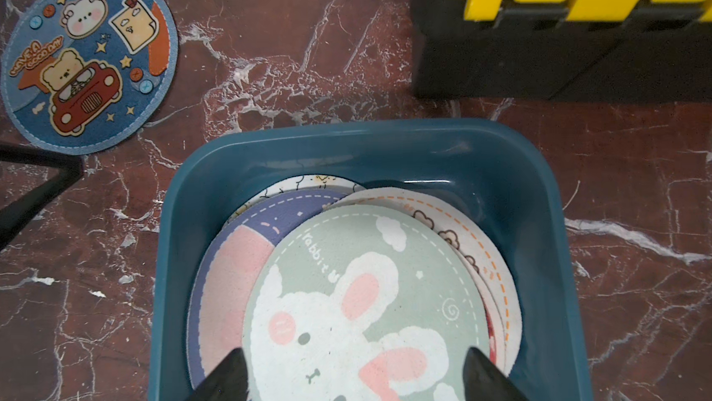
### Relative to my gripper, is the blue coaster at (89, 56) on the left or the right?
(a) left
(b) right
a

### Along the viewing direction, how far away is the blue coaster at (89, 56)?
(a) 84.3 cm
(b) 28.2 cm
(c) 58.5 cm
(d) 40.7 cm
b

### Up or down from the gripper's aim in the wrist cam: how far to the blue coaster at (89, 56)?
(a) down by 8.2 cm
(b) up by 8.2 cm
b

